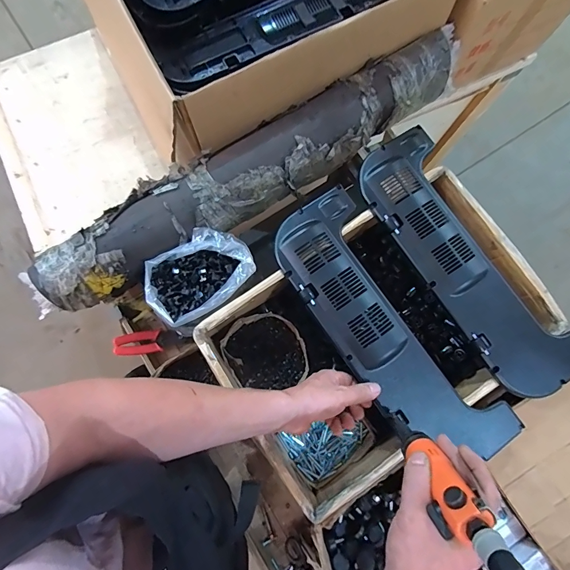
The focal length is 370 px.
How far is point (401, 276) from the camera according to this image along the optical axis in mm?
719

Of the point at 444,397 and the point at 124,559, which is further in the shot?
the point at 444,397

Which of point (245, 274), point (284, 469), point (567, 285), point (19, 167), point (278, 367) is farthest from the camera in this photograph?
point (567, 285)

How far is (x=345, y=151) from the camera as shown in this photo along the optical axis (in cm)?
65.4

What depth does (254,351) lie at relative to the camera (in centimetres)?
68.5

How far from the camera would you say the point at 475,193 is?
1.52 meters

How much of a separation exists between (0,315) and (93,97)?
101.5cm

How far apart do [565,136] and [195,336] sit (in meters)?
1.88

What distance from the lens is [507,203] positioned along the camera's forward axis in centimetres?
150.7

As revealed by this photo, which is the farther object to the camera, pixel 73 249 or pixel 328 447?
pixel 328 447

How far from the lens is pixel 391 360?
56.1 centimetres

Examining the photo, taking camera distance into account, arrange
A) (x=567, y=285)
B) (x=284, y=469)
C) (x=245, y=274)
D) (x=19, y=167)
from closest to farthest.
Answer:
(x=284, y=469) → (x=245, y=274) → (x=19, y=167) → (x=567, y=285)

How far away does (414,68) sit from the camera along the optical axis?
25.82 inches

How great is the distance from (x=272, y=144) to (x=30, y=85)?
643mm

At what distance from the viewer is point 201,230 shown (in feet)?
2.01

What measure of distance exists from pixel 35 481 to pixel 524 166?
1889 mm

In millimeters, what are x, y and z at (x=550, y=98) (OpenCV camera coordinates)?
(1156, -809, 1594)

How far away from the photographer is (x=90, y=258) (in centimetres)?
58.2

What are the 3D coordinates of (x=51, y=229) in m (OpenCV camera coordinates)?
(-0.498, -0.118, 0.783)

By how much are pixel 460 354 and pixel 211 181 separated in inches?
20.95

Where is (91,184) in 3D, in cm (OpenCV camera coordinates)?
(-43.5, -22.6, 82.5)

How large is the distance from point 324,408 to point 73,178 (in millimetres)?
735
